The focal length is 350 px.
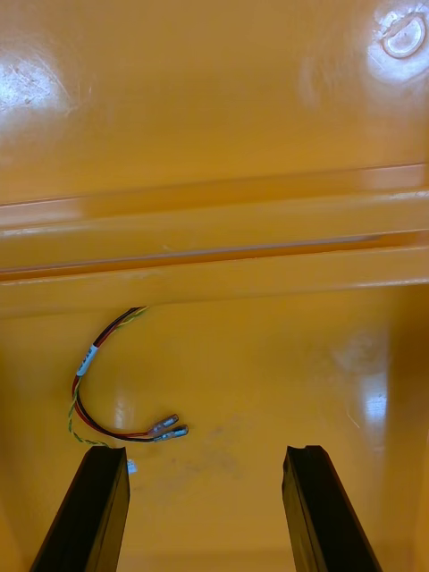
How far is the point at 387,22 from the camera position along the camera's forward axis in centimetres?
15.6

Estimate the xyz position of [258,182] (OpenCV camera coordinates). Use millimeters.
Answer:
(26, -52, 177)

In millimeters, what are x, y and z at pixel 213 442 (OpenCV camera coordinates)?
(4, 103, 231)

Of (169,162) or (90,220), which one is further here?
(169,162)

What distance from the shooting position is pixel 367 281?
126 mm

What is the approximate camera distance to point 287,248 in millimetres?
124

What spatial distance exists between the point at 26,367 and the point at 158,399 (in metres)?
0.083

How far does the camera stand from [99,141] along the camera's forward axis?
173 millimetres

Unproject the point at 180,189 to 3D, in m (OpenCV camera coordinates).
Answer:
(-0.013, -0.048, 0.177)

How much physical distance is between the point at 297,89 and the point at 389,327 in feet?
0.452

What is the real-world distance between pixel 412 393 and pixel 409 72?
178mm

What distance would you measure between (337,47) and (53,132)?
0.458 feet

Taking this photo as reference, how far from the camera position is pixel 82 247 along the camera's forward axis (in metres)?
0.125

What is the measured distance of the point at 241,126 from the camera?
170mm

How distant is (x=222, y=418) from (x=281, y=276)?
133 mm

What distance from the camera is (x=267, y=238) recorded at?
0.403ft

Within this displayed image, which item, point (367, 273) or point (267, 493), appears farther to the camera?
point (267, 493)

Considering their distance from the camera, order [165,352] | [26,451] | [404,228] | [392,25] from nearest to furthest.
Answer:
[404,228] → [392,25] → [165,352] → [26,451]

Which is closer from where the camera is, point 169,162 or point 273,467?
point 169,162

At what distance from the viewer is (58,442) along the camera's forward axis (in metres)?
0.232

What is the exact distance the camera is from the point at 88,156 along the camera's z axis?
0.575 ft

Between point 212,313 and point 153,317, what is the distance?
3.4 centimetres

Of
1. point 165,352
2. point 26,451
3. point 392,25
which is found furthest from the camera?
point 26,451
